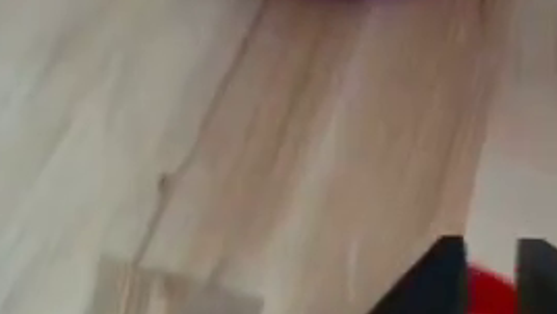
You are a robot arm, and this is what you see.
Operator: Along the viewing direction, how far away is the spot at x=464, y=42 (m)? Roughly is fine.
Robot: 0.21m.
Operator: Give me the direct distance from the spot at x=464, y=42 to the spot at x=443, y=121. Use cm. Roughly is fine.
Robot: 3cm.
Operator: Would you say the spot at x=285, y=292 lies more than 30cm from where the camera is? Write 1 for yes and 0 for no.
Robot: 0
